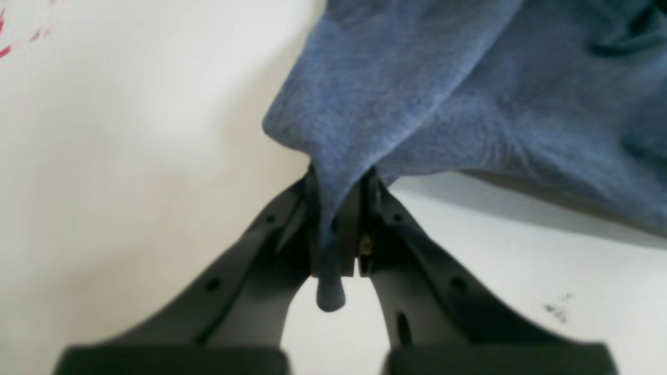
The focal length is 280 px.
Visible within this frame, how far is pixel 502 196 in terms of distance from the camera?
18.1 centimetres

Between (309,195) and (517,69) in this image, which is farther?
(517,69)

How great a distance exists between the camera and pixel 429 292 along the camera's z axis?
62mm

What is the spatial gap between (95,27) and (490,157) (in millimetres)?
288

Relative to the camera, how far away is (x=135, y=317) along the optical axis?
17.6cm

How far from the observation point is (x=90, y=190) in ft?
0.624

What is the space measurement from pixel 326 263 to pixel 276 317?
24 millimetres

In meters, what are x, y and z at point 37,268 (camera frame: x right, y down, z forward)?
(-0.203, 0.052, 0.186)

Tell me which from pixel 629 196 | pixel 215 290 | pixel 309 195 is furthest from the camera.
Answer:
pixel 629 196

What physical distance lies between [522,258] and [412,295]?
0.144 metres

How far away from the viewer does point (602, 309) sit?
16.9 centimetres

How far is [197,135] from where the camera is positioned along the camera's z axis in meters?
0.187

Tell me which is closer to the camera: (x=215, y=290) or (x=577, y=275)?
(x=215, y=290)

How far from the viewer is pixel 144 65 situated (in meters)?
0.196

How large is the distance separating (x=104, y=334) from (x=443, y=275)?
218 millimetres

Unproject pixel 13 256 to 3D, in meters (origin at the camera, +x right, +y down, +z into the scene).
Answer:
(-0.223, 0.045, 0.189)

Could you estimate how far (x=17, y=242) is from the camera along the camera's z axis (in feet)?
0.623

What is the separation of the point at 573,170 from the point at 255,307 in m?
0.181

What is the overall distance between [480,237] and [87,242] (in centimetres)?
25.7

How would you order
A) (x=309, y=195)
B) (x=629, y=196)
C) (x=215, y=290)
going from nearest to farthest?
(x=215, y=290)
(x=309, y=195)
(x=629, y=196)

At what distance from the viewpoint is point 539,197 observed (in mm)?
178

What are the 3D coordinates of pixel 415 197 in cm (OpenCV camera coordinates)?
(5.0, 0.5, 18.5)

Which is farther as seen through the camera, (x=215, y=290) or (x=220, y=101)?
(x=220, y=101)
